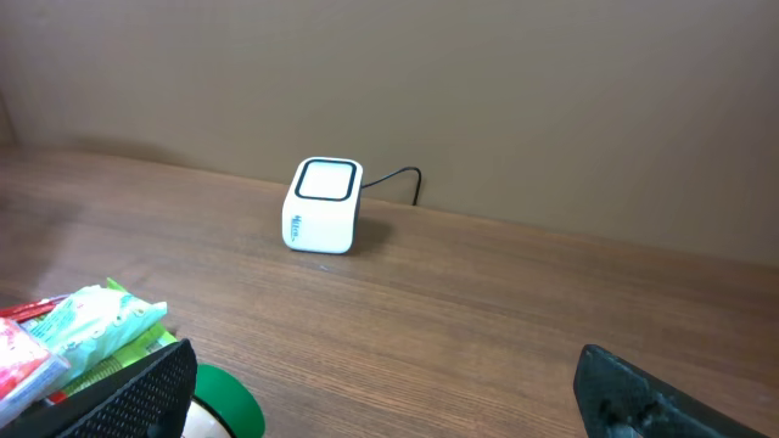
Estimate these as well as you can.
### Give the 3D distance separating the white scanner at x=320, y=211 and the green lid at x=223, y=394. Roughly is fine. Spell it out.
two hundred seventy-five millimetres

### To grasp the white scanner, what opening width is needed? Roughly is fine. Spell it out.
ninety-two millimetres

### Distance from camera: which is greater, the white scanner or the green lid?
the white scanner

